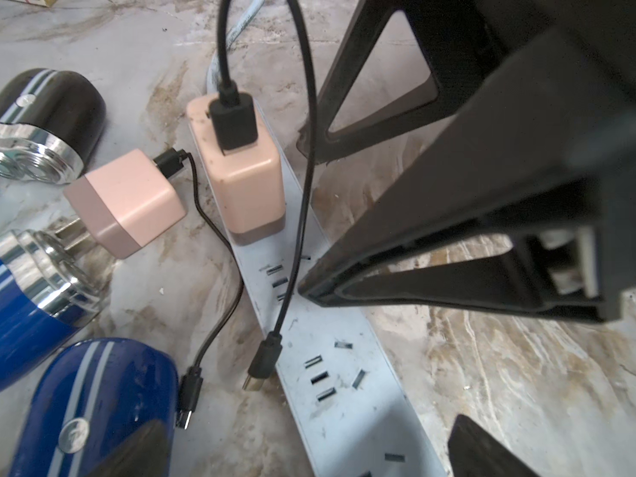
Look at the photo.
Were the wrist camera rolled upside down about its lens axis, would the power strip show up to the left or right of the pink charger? left
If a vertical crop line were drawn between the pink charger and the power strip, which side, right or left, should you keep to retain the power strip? right
